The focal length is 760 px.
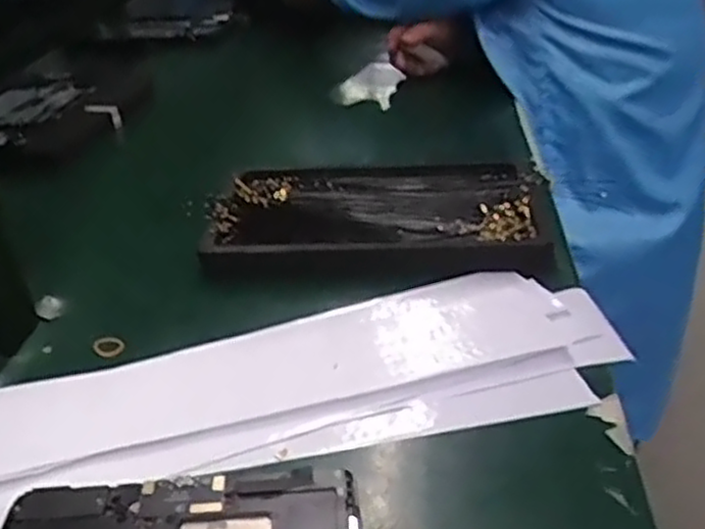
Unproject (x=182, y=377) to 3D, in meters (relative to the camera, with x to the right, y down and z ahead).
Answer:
(-0.100, 0.066, 0.441)

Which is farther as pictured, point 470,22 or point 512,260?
point 470,22

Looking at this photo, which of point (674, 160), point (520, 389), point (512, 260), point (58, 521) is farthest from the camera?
point (674, 160)

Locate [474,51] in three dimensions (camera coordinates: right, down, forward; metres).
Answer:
(0.143, -0.248, 0.901)

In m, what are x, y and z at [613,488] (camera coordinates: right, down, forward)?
(0.122, 0.105, 0.355)

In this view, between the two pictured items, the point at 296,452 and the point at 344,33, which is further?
the point at 344,33

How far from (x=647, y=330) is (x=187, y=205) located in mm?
585

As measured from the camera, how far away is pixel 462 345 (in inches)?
17.26

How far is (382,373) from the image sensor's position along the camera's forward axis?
1.402 feet

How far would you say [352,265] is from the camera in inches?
20.55

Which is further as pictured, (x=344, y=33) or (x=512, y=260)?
(x=344, y=33)

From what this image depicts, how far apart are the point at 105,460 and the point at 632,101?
2.271ft

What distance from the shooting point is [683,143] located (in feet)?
2.795

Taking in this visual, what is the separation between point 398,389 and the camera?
416 mm

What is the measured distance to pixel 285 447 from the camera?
0.384m

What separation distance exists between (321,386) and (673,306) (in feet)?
1.976

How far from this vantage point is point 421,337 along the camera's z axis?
0.448m

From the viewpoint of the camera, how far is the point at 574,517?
1.124 feet

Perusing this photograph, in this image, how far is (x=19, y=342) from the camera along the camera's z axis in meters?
0.464

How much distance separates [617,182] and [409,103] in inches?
10.34

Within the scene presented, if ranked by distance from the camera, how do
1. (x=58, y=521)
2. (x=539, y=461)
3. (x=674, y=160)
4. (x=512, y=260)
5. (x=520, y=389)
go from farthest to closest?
1. (x=674, y=160)
2. (x=512, y=260)
3. (x=520, y=389)
4. (x=539, y=461)
5. (x=58, y=521)

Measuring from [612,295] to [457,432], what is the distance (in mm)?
548

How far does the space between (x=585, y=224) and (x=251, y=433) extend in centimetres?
57.5
